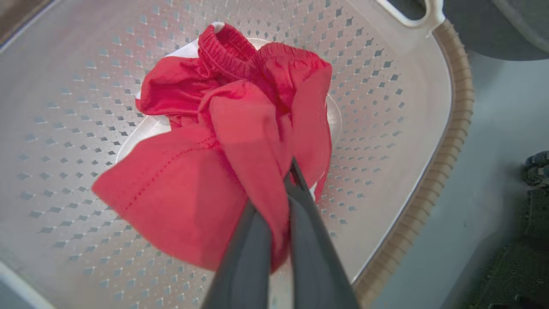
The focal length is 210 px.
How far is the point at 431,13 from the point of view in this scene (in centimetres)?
13.7

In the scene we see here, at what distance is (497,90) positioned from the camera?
1.111 ft

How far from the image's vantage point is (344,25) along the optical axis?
7.32 inches

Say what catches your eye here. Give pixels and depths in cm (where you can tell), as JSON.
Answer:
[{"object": "clothing", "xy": [189, 188]}, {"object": "basket floor", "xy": [377, 128], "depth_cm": 20.4}]

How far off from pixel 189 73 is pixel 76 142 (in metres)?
0.106

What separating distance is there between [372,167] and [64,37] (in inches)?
9.27

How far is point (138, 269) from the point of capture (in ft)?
0.529

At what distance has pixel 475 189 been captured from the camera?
0.314m

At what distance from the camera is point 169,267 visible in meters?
0.181

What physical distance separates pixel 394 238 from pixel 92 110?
23.4cm

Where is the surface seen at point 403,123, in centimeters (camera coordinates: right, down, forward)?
(10.9, -2.0, 17.6)

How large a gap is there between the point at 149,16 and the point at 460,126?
232 millimetres

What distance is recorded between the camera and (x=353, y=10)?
171 mm

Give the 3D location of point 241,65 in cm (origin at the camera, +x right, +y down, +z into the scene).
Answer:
(-3.0, -7.5, 19.3)

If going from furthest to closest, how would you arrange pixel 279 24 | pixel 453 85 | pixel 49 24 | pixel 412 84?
pixel 279 24
pixel 412 84
pixel 453 85
pixel 49 24

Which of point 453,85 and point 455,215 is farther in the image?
point 455,215

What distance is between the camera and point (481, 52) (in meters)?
0.274

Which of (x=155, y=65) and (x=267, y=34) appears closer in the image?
(x=155, y=65)
